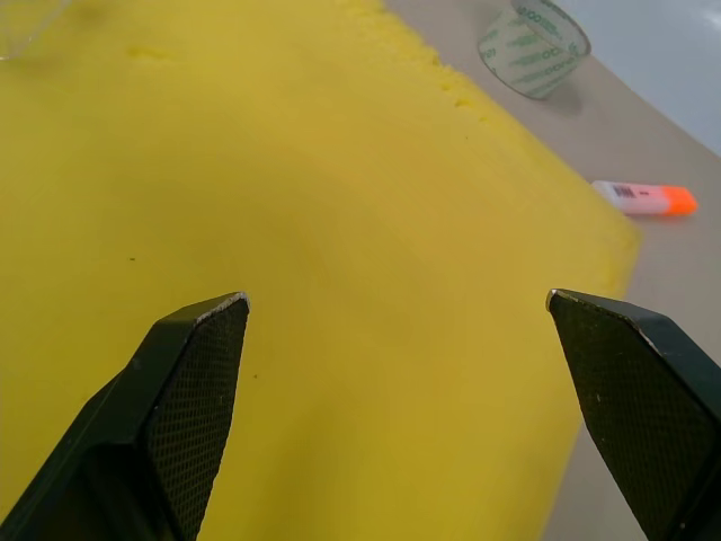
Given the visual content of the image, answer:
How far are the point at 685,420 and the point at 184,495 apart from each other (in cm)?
7.2

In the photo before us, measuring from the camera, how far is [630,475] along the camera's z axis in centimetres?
7.4

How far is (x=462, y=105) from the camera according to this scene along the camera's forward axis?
0.286 metres

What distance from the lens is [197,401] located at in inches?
2.79

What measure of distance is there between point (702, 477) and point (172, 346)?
0.254 feet

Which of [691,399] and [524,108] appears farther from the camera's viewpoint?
[524,108]

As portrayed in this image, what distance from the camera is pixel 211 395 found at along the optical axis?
77 mm

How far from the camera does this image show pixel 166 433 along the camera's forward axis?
61 millimetres

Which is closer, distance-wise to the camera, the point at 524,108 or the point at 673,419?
the point at 673,419

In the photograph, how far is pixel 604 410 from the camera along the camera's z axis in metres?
0.082

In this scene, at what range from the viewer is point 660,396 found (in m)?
0.065

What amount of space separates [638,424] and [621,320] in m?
0.017

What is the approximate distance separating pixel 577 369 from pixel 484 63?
1.034ft

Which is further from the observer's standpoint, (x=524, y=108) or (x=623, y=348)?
(x=524, y=108)

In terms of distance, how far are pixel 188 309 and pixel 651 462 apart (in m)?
0.083

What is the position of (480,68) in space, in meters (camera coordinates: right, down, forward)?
(0.090, -0.156, 0.341)

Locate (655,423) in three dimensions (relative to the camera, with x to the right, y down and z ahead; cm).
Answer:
(4.4, 2.3, 6.6)

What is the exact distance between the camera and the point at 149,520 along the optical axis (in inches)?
2.42

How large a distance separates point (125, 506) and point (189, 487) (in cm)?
1.1

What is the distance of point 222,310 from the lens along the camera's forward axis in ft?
0.280

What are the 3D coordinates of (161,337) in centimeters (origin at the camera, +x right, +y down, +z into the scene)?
(-3.3, 1.1, 7.2)
